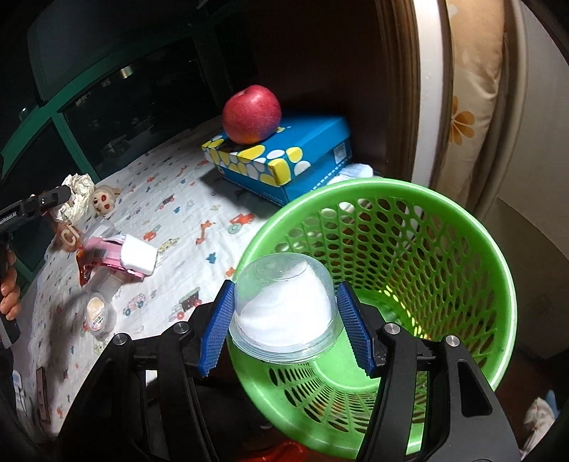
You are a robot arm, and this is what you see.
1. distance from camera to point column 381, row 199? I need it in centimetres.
Around 24.4 cm
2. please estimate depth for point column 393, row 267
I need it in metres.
Around 0.303 m
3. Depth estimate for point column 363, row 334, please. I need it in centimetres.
Around 7.3 cm
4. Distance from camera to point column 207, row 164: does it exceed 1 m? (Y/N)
N
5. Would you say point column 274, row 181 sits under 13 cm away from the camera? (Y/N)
N
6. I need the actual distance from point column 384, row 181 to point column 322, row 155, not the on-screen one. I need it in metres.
Around 0.101 m
